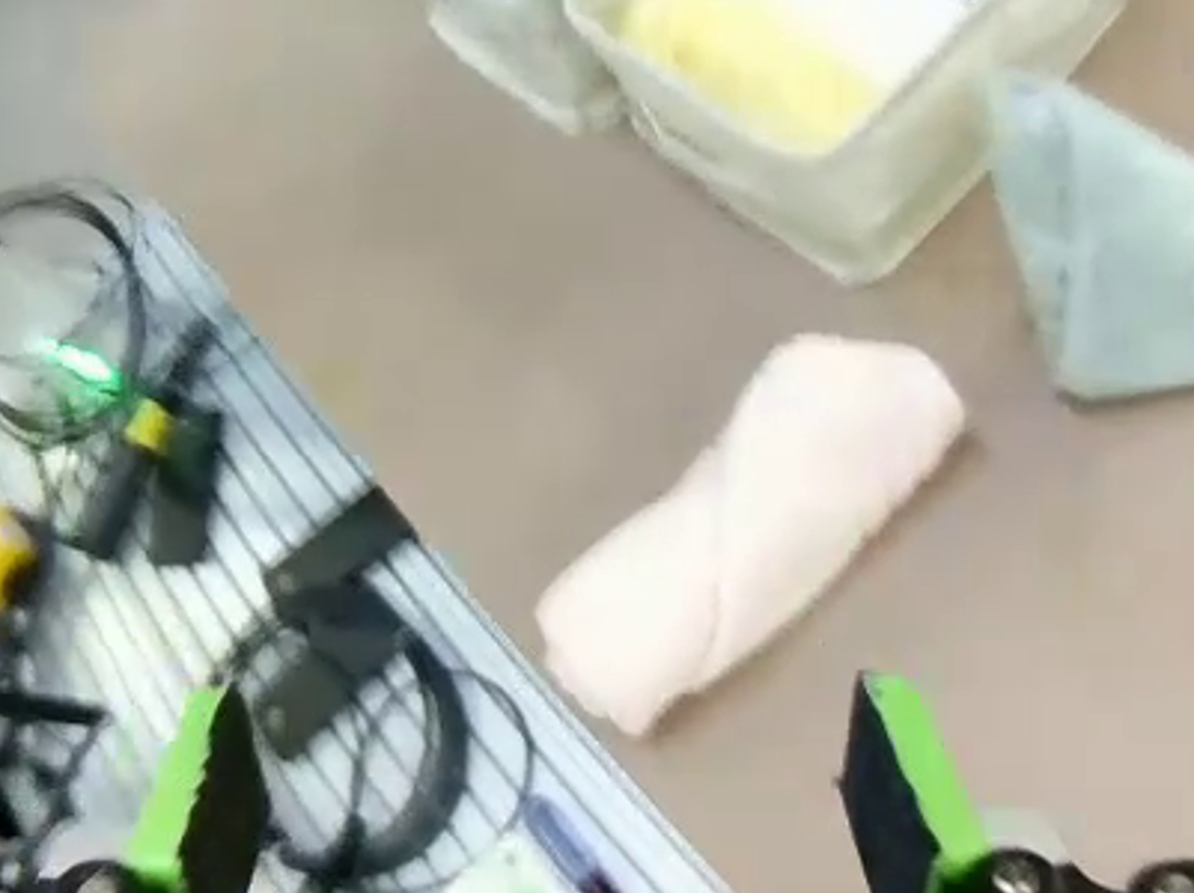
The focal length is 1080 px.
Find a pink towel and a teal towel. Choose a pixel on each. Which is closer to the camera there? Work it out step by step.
Pink towel: at (838, 433), depth ≈ 50.8 cm
Teal towel: at (1174, 278), depth ≈ 43.5 cm
Comparison: 43.5 < 50.8
Answer: teal towel
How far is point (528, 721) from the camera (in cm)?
74.3
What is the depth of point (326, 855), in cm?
75.4
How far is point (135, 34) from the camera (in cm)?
103.3
